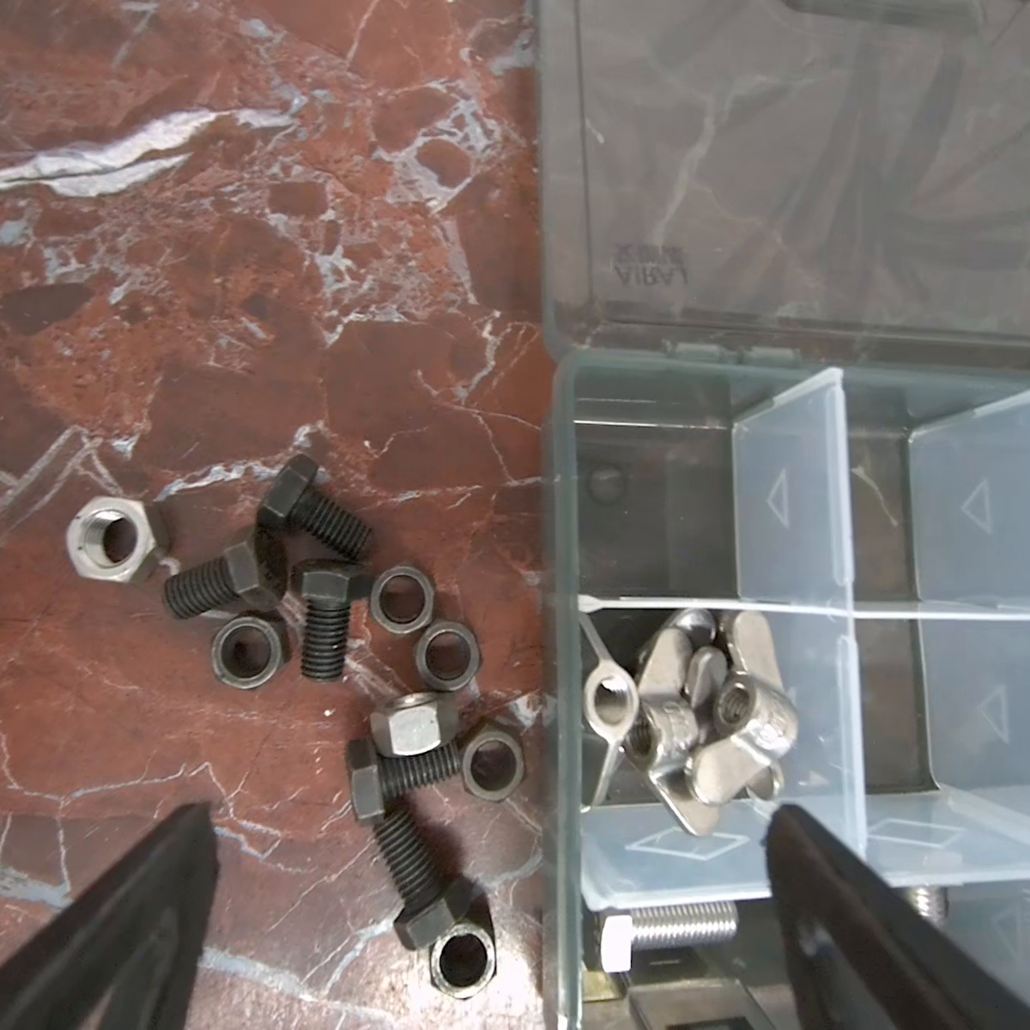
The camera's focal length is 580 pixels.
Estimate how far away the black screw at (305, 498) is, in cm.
16.9
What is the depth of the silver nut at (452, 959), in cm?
18.1
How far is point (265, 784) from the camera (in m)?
0.186
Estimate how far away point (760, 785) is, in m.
0.175
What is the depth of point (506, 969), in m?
0.191
